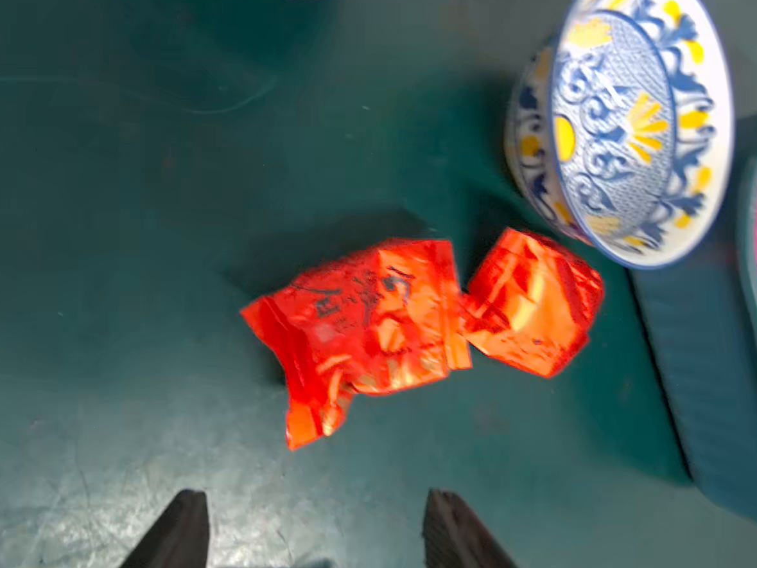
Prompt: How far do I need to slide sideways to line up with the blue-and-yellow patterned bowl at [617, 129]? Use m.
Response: right: 0.156m

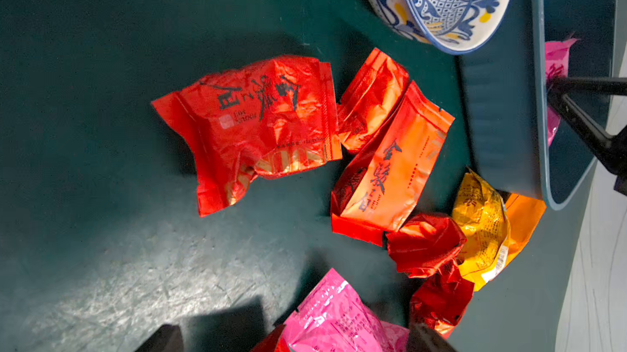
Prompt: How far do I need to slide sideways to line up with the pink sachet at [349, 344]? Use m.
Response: right: 0.034m

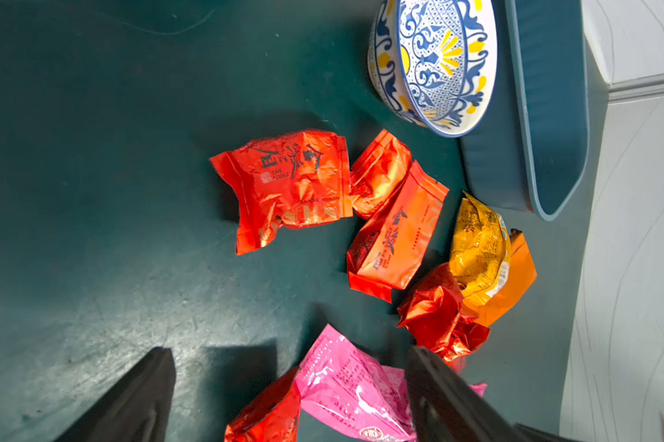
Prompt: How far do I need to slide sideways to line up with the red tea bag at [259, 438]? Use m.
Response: left: 0.018m

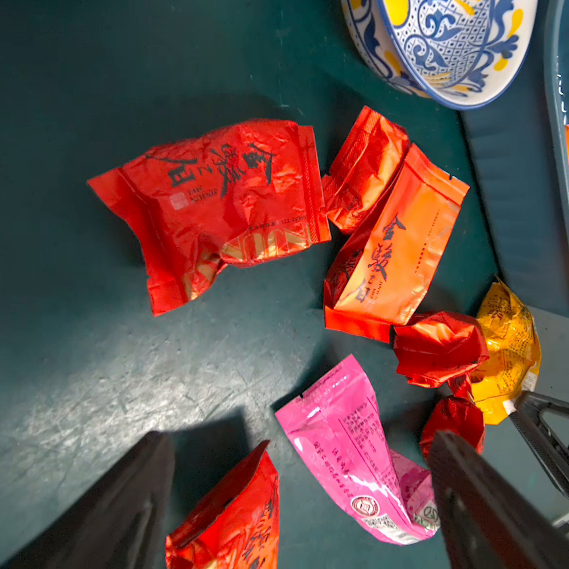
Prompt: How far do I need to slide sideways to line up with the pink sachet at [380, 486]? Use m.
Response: right: 0.042m

